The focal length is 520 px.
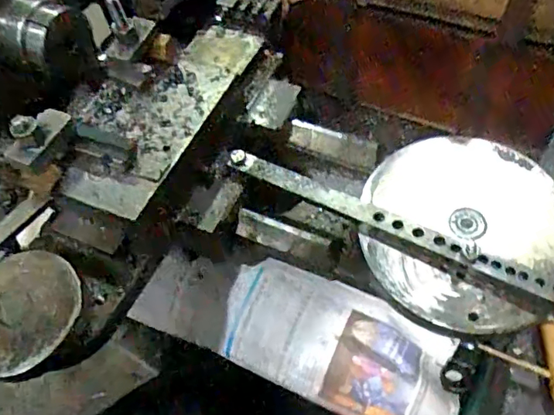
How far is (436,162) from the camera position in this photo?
19.19 inches

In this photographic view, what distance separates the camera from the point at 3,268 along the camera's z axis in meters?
0.431

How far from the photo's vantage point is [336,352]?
0.516 metres

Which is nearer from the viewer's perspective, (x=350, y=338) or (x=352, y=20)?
(x=350, y=338)

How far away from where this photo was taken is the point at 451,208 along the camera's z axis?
0.465 metres

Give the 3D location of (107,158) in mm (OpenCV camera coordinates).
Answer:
(-142, -42, 447)

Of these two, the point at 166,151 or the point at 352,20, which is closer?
the point at 166,151

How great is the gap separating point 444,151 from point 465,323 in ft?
0.547

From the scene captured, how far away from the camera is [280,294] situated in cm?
54.2

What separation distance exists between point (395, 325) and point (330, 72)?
0.312 m

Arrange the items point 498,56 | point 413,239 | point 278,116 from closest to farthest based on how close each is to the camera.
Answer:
point 413,239 → point 278,116 → point 498,56

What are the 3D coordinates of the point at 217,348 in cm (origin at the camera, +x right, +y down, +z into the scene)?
(-6.3, 15.0, 56.8)

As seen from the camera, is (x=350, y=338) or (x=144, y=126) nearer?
(x=144, y=126)

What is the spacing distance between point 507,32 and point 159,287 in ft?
1.632

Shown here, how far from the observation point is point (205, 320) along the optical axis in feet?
1.887

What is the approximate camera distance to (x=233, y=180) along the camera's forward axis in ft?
1.587

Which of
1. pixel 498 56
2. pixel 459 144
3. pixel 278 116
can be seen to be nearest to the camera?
pixel 459 144

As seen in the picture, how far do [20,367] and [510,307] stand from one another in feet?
1.222

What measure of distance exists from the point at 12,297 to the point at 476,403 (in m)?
0.423

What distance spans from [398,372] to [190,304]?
0.738ft

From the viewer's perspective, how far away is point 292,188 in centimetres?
48.1

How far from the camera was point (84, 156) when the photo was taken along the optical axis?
1.462 feet

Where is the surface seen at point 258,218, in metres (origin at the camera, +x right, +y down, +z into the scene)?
(-0.016, 0.010, 0.485)
